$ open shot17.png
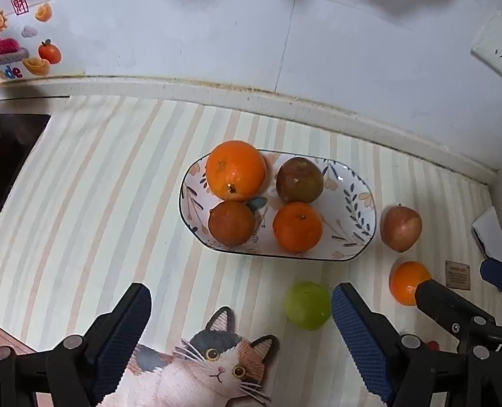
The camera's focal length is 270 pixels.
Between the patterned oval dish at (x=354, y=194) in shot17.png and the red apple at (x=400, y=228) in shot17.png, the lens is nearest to the red apple.
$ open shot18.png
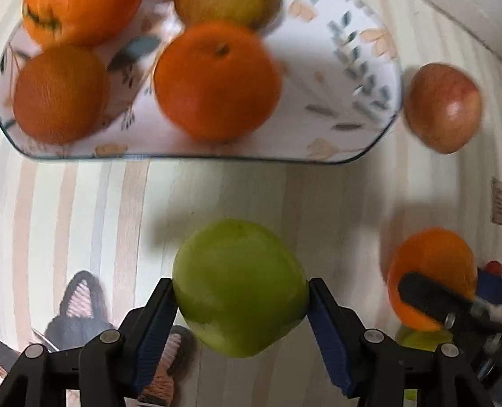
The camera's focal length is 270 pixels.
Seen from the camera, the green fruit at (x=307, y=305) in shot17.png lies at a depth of 28.6 cm.
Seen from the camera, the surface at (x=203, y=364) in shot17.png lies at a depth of 28.4 cm.
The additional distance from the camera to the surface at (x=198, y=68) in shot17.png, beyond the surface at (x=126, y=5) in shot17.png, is 11.0 cm.
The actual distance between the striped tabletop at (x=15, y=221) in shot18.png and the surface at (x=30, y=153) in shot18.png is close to 5.8 cm.
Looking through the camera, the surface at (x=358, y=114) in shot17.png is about 43.3 cm away.
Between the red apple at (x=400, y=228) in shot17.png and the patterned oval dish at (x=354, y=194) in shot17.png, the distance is 9.1 cm.
